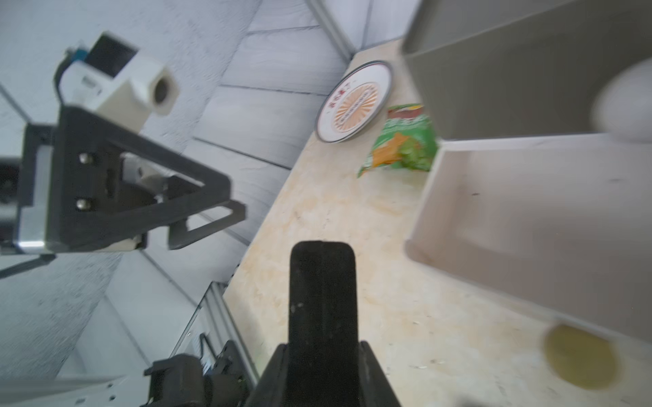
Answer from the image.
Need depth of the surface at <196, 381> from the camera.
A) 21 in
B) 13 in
B
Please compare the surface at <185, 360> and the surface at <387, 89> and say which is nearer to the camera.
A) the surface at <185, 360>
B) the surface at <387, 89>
A
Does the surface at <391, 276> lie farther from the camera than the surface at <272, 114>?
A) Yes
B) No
B
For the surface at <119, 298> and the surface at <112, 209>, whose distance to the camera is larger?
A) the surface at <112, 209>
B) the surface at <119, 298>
B
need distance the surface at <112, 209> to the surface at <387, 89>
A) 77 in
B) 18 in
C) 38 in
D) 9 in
B
